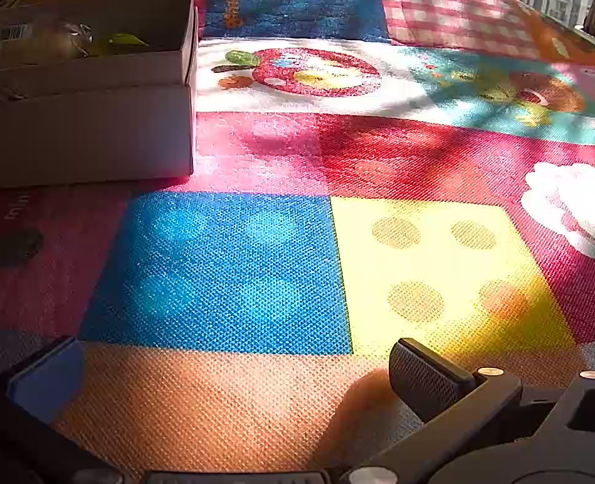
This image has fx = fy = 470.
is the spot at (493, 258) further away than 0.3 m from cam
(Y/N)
N
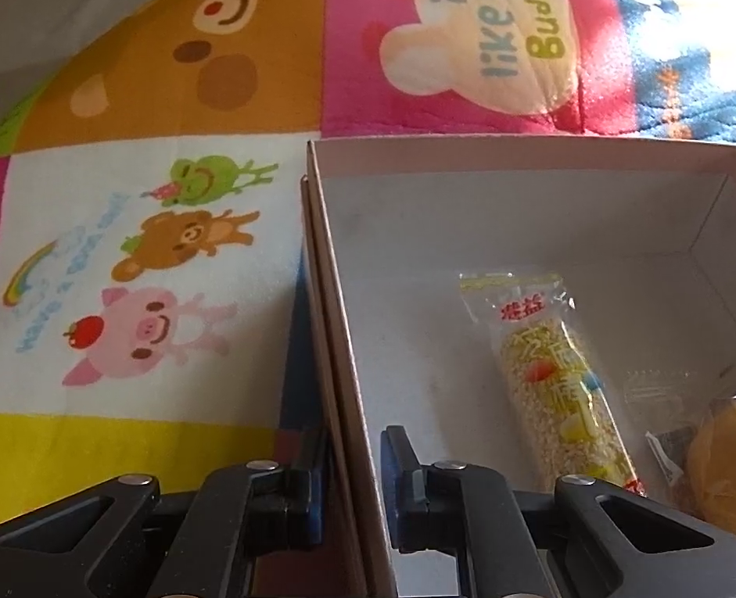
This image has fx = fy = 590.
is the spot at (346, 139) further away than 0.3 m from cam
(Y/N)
N
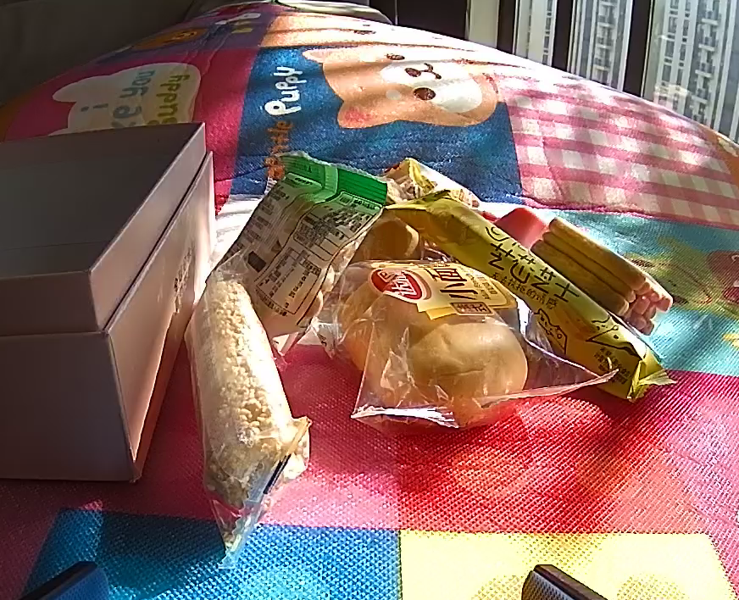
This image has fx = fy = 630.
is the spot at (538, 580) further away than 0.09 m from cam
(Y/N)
Y
